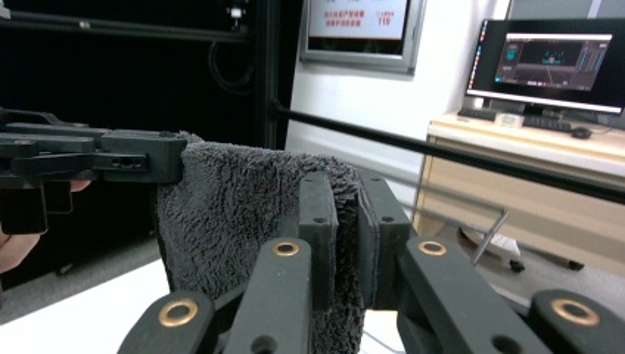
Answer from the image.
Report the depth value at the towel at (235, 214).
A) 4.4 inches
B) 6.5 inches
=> B
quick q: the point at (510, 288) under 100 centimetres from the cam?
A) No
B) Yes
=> A
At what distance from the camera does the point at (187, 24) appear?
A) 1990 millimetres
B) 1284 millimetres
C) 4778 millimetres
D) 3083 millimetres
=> B
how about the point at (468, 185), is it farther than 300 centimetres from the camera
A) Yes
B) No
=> B
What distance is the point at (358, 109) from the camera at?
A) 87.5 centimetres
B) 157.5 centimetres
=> B
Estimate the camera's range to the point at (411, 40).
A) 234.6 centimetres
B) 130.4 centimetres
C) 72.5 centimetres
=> B
